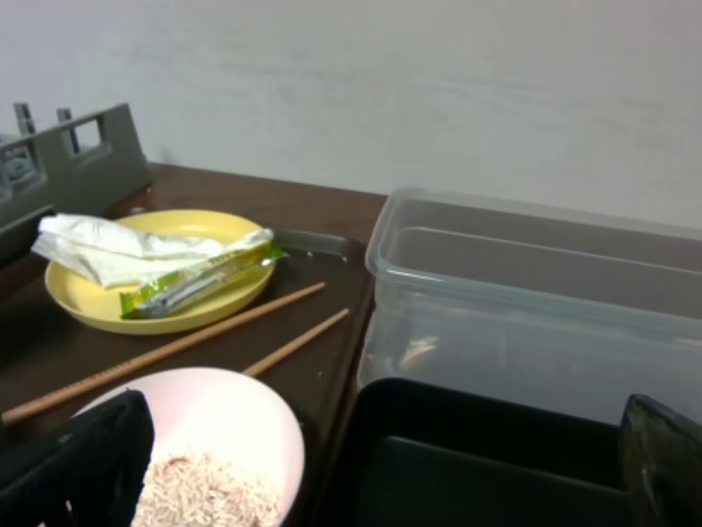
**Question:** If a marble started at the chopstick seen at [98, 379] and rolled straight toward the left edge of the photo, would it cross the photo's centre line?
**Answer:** no

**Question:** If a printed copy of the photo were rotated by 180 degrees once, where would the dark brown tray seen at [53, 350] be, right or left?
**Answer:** right

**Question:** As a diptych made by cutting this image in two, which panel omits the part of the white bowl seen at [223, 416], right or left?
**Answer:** right

